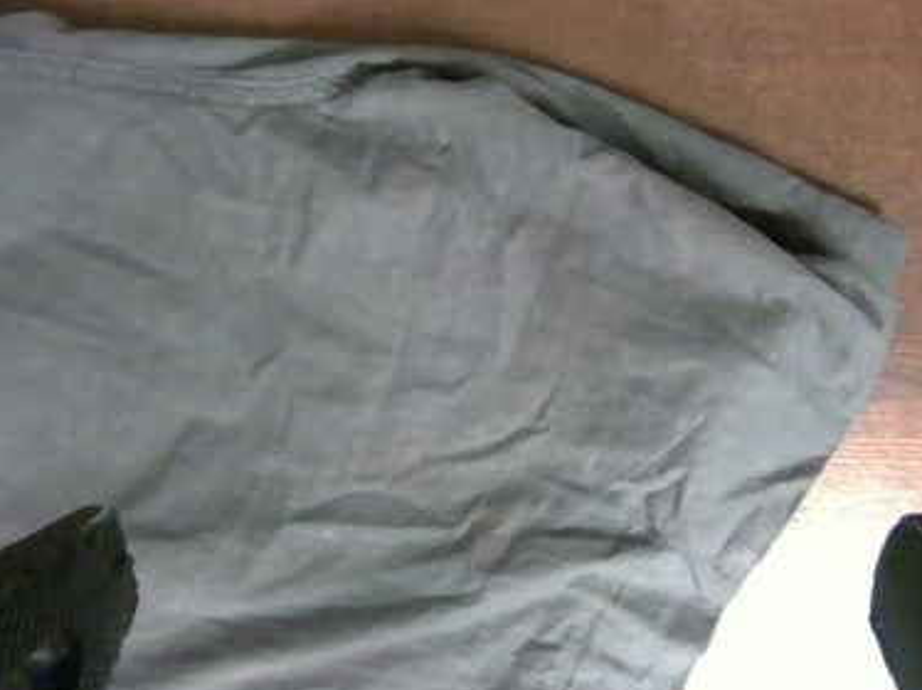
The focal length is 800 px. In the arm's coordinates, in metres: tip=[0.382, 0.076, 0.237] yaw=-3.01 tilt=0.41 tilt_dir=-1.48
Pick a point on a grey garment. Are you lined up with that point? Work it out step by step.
Grey garment: pixel (371, 309)
Spot straight below the gripper: (497, 331)
Error right in the picture: about -0.054 m
Error up in the picture: about 0.009 m
Picture right, in the arm's axes = (cos(yaw), sin(yaw)) = (cos(-3.01), sin(-3.01)) = (-0.991, -0.131)
Picture up, in the arm's axes = (-sin(yaw), cos(yaw)) = (0.131, -0.991)
Move = error right * picture right + error up * picture up = -0.054 * (-0.991, -0.131) + 0.009 * (0.131, -0.991) = (0.055, -0.002) m
Goal = tip + move = (0.382, 0.076) + (0.055, -0.002) = (0.437, 0.074) m
Length of the move = sqrt(0.055^2 + (-0.002)^2) = 0.055 m
Lined up (within 0.02 m)? 0.055 >= 0.02, so no
